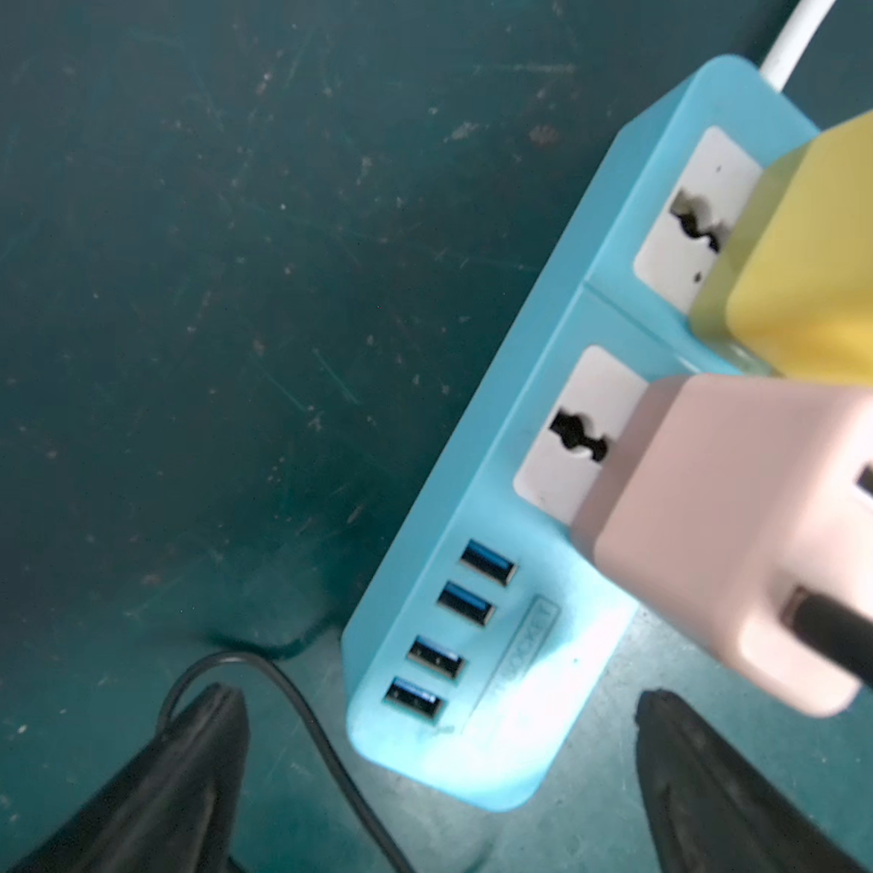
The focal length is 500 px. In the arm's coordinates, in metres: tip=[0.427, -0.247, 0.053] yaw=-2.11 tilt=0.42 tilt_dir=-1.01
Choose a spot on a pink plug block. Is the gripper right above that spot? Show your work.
Pink plug block: at (765, 489)
Where the gripper would land: (436, 695)
Offset right in the picture ~ 0.039 m
Offset up in the picture ~ 0.046 m
Picture right, in the arm's axes = (cos(yaw), sin(yaw)) = (cos(-2.11), sin(-2.11)) = (-0.513, -0.858)
Picture up, in the arm's axes = (-sin(yaw), cos(yaw)) = (0.858, -0.513)
Move = offset right * picture right + offset up * picture up = 0.039 * (-0.513, -0.858) + 0.046 * (0.858, -0.513) = (0.019, -0.057) m
New position = tip + move = (0.427, -0.247) + (0.019, -0.057) = (0.446, -0.304) m
Distance to move = sqrt(0.019**2 + (-0.057)**2) = 0.060 m
Lined up (within 0.02 m)? 0.060 >= 0.02, so no
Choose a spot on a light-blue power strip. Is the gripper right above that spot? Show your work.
Light-blue power strip: at (476, 654)
Where the gripper would land: (436, 695)
Offset right in the picture ~ 0.008 m
Offset up in the picture ~ 0.007 m
Picture right, in the arm's axes = (cos(yaw), sin(yaw)) = (cos(-2.11), sin(-2.11)) = (-0.513, -0.858)
Picture up, in the arm's axes = (-sin(yaw), cos(yaw)) = (0.858, -0.513)
Move = offset right * picture right + offset up * picture up = 0.008 * (-0.513, -0.858) + 0.007 * (0.858, -0.513) = (0.002, -0.010) m
New position = tip + move = (0.427, -0.247) + (0.002, -0.010) = (0.429, -0.257) m
Distance to move = sqrt(0.002**2 + (-0.010)**2) = 0.010 m
Lined up (within 0.02 m)? 0.010 < 0.02, so yes
